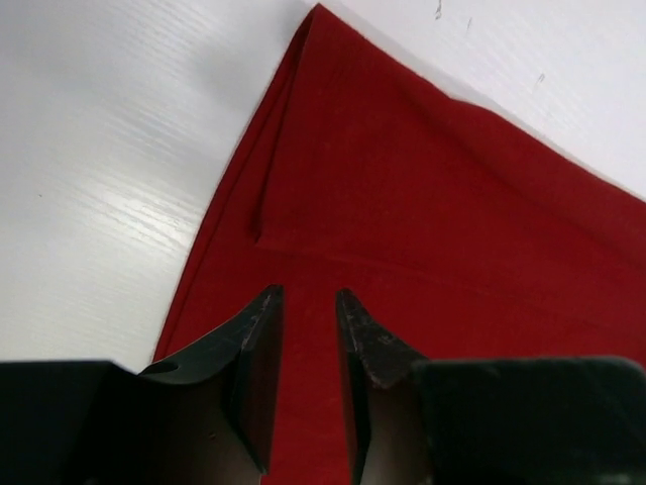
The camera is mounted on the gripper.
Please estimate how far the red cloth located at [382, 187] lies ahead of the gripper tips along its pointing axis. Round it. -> 9 cm
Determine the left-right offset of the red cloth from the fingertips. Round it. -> right: 4 cm
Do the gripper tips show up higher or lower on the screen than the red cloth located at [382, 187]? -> lower
